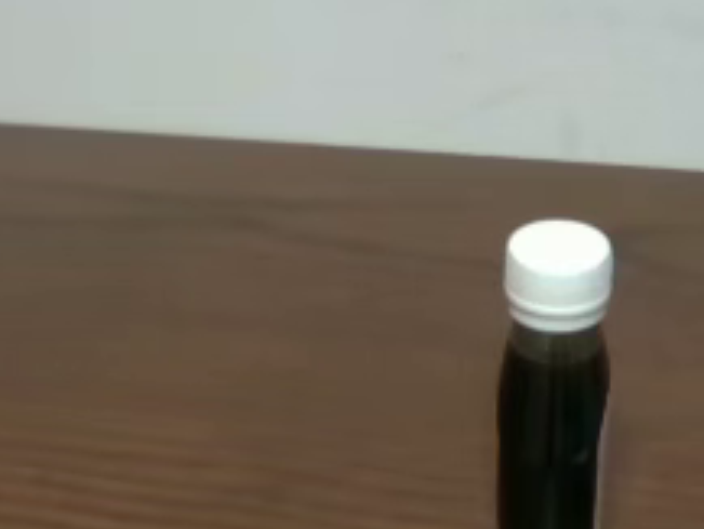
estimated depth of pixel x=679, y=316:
457 millimeters
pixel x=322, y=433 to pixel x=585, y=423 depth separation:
110 millimeters
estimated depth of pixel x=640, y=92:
579 millimeters
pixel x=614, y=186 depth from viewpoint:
582 millimeters
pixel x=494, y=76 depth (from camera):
601 millimeters
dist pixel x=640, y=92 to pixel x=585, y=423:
331 millimeters
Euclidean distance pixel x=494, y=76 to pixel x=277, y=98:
132 millimeters
